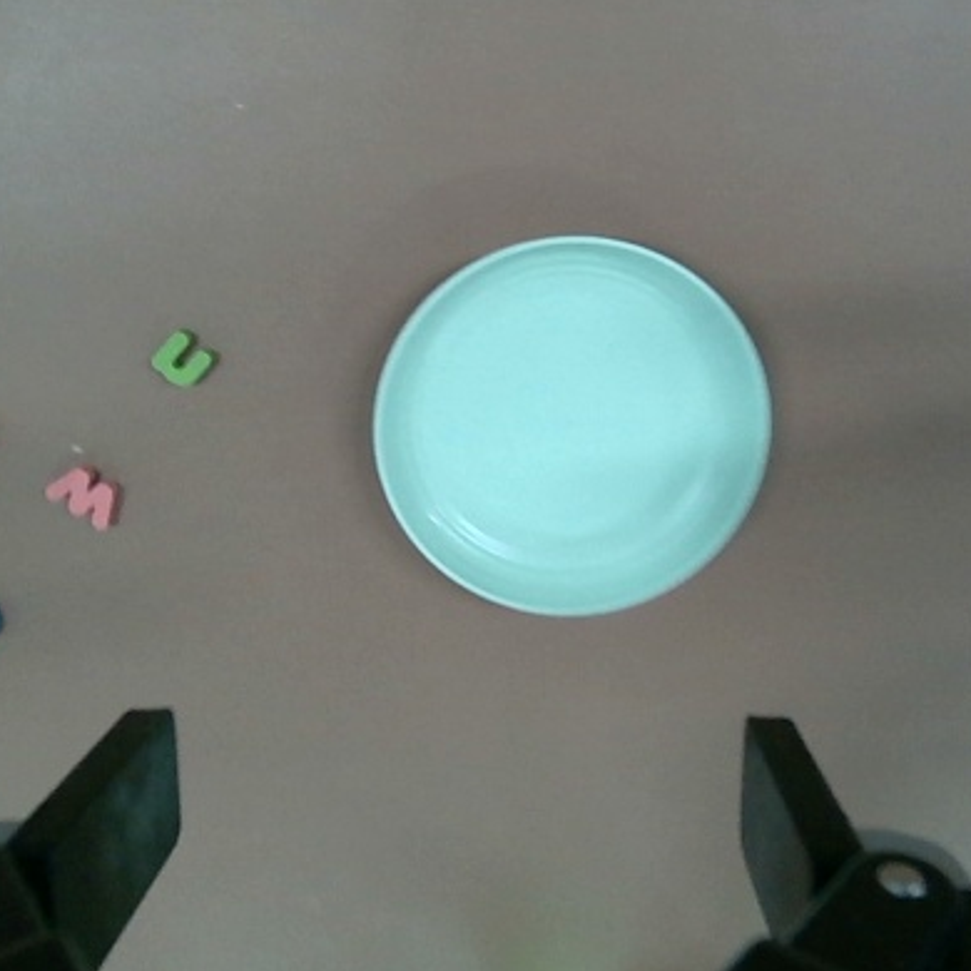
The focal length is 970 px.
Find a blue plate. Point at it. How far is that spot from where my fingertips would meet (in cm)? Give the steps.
Where the fingertips would meet: at (468, 738), depth ≈ 16.4 cm
Blue plate: at (571, 397), depth ≈ 49.9 cm
Ahead = object depth - fingertip depth = 49.9 - 16.4 = 33.5 cm
Right of the fingertips ≈ 3.1 cm
Down from the fingertips ≈ -5.5 cm
Total distance = sqrt(ahead^2 + right^2 + down^2) = sqrt(33.5^2 + 3.1^2 + (-5.5)^2) = 34.1 cm
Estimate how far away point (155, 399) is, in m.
0.497
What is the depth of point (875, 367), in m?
0.506
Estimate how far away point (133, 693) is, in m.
0.537
